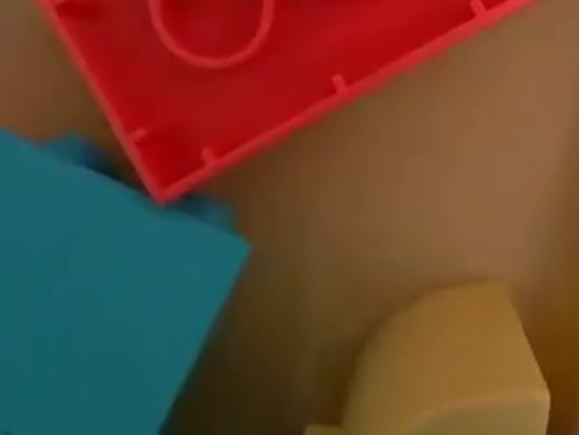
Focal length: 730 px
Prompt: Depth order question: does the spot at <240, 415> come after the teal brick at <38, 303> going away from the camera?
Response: yes

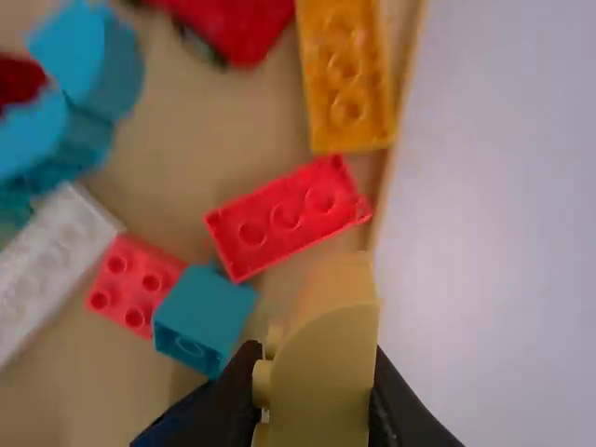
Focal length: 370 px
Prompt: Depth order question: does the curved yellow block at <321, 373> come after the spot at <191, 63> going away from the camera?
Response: no

